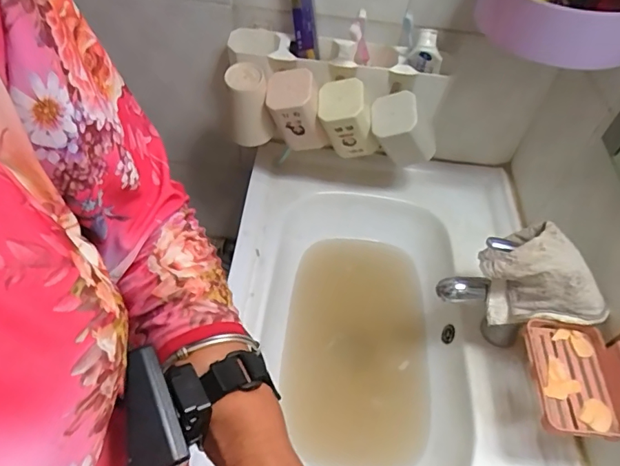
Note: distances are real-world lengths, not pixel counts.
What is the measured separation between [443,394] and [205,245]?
468 mm

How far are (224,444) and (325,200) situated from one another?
58.5 centimetres

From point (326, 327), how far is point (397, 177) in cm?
29.9

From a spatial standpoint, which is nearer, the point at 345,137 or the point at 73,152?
the point at 73,152

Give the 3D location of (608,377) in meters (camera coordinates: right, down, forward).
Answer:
(0.323, 0.156, 0.502)

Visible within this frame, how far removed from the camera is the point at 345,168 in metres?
0.849

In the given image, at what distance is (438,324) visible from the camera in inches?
28.84

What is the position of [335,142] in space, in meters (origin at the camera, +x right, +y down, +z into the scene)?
(0.038, -0.135, 0.689)

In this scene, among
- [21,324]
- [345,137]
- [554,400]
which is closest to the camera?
[21,324]

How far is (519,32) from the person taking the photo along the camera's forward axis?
542 millimetres

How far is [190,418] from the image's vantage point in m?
0.261

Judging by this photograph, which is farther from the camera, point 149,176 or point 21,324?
point 149,176

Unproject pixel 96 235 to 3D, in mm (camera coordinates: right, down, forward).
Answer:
(-124, 1, 269)

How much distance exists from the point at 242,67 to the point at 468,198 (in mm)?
433

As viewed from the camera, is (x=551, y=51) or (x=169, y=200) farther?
(x=551, y=51)

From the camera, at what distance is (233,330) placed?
0.311 metres

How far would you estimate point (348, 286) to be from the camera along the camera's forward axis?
77.9cm

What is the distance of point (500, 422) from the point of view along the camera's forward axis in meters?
0.586

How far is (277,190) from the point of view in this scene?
2.646 ft

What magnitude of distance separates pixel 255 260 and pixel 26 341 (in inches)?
20.54

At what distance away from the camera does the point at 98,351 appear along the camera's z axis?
220mm

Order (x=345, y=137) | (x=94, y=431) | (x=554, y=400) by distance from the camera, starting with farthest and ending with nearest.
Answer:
(x=345, y=137)
(x=554, y=400)
(x=94, y=431)

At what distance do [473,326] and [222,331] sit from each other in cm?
48.3
